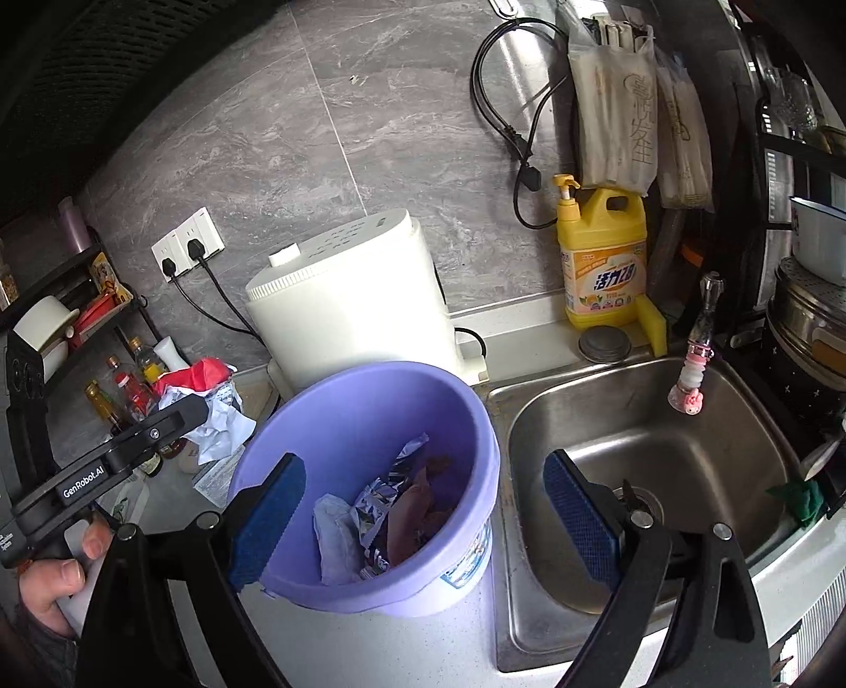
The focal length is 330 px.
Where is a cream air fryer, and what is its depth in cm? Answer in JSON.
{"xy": [348, 297], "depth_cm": 27.6}
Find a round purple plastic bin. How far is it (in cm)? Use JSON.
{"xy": [350, 424], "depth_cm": 29.1}
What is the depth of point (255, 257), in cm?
48.2
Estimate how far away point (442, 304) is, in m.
0.351
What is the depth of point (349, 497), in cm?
30.3
